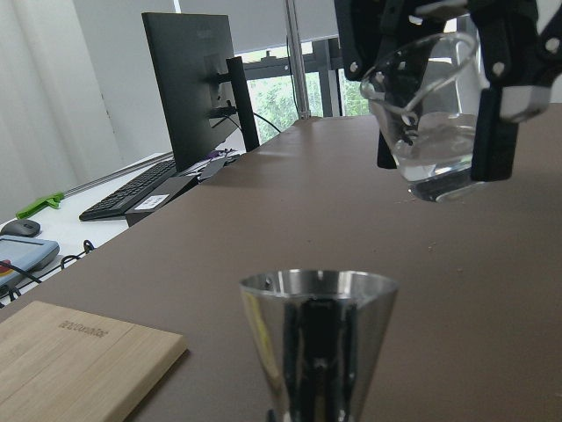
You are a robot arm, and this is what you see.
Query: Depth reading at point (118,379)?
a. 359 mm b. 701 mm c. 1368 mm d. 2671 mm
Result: a
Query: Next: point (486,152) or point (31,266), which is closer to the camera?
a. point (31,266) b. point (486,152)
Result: b
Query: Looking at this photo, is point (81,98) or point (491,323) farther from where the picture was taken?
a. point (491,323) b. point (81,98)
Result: b
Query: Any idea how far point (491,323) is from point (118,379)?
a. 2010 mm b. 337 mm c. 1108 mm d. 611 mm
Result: b
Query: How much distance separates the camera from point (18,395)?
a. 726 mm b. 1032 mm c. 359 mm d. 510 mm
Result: c
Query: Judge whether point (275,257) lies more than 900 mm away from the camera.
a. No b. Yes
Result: a
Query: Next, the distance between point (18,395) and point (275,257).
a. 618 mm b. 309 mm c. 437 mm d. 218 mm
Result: b
